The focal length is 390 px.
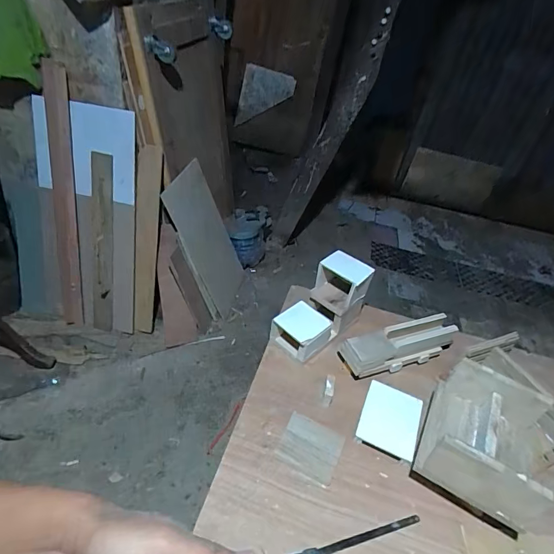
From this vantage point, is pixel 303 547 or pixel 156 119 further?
pixel 156 119

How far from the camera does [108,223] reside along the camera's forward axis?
5.025 feet

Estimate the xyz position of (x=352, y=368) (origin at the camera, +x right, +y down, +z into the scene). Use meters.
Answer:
(0.168, 0.205, 0.868)

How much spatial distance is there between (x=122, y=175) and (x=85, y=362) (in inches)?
30.36

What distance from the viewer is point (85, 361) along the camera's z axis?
1.599 m

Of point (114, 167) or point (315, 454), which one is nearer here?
point (315, 454)

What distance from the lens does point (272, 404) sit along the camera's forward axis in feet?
2.669

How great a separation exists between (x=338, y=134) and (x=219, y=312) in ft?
3.404

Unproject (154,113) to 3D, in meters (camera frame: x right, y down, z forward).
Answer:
(-0.418, -0.557, 1.327)

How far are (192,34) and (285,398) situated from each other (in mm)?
1498

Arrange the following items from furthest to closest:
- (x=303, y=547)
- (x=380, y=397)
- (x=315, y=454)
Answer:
1. (x=380, y=397)
2. (x=315, y=454)
3. (x=303, y=547)

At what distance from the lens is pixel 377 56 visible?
5.576 feet

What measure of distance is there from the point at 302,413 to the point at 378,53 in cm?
158.9

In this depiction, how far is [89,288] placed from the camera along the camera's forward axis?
1647mm

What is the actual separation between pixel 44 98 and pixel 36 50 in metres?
0.157

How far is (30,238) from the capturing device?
1617 mm

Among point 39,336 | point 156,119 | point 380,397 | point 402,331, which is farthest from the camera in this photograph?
point 39,336

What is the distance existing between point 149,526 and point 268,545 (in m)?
0.449

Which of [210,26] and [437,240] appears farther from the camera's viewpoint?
[437,240]

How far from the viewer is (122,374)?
158.6 centimetres

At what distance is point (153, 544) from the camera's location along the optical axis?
0.804 ft

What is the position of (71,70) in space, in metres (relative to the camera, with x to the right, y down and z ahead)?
(-0.653, -0.656, 1.232)

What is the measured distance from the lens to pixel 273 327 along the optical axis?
0.924 m
